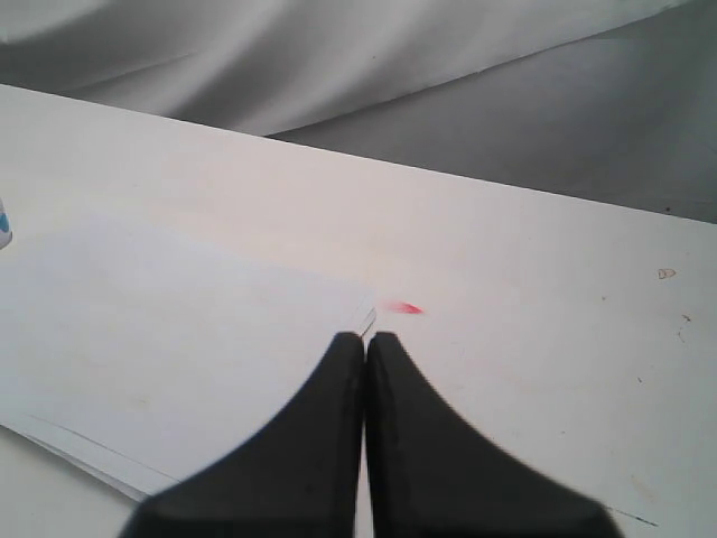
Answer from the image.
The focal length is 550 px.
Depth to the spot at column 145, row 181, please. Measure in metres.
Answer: 0.681
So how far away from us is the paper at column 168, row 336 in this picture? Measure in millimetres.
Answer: 434
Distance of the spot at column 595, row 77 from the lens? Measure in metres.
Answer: 0.868
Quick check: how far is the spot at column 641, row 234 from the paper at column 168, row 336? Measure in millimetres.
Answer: 488
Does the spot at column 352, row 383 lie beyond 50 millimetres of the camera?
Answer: yes
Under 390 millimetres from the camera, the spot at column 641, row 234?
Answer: no
